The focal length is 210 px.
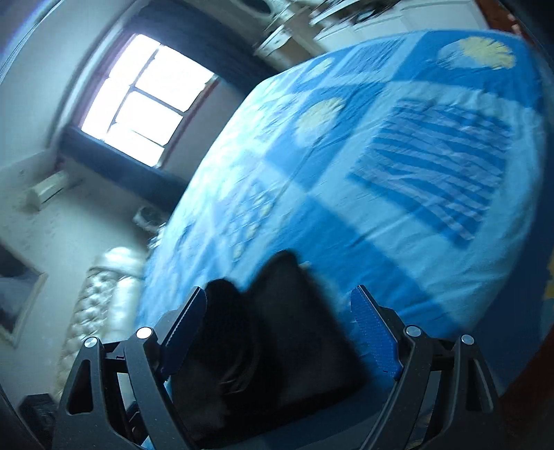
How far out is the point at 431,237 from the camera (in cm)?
12.2

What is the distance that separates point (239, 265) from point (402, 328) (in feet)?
0.91

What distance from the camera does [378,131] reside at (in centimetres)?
20.3

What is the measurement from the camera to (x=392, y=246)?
0.480ft

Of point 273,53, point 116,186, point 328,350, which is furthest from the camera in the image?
point 116,186

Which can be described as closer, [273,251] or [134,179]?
[273,251]

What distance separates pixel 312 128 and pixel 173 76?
3483mm

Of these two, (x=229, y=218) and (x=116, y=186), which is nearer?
(x=229, y=218)

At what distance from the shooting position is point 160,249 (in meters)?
1.36

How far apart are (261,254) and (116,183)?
11.034ft

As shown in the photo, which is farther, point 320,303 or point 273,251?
point 273,251

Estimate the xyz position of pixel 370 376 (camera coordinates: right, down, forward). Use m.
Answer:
(0.062, 0.099, 0.112)

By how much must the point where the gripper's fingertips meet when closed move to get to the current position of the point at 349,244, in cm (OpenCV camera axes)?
(5.9, -2.6, 5.1)

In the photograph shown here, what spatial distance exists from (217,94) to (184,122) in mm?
635

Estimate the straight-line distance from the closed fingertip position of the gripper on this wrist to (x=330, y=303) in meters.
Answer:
0.06

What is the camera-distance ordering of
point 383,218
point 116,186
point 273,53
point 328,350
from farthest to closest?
point 116,186 → point 273,53 → point 383,218 → point 328,350

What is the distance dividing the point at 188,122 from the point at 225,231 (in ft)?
9.68

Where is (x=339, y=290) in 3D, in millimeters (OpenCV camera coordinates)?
(49, 48, 168)

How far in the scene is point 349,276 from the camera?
6.57 inches

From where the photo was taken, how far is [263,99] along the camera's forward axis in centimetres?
80.4

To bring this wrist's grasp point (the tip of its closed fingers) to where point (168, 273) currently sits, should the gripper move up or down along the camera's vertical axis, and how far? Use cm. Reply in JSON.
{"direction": "down", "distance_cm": 13.6}

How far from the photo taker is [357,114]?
0.25 metres

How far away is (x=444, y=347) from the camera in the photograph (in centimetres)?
6.0

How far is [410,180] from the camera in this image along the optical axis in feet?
0.50

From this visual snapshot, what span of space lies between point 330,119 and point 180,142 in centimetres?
305.2

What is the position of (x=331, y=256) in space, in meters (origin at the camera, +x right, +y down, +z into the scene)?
(0.047, 0.022, 0.190)

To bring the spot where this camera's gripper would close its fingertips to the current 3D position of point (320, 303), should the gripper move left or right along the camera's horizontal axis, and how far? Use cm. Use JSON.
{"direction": "right", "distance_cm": 3.2}
